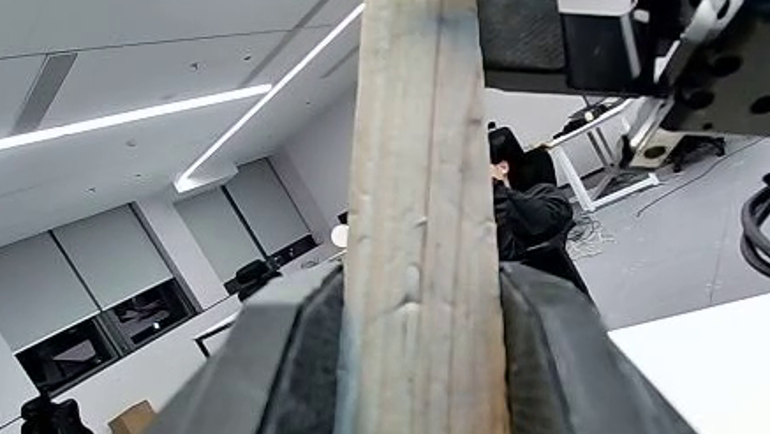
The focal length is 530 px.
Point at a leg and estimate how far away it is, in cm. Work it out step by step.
Position in the image: (416, 115)
Opposite edges: (351, 202), (492, 202)
Size in pixels = 492 - 351 = 141 px
Physical size: about 2.6 cm
Distance = focal length * physical size / size in pixels = 530 * 2.6 / 141 = 9.8 cm
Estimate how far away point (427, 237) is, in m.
0.094
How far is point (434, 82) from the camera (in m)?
0.109
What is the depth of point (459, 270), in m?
0.092
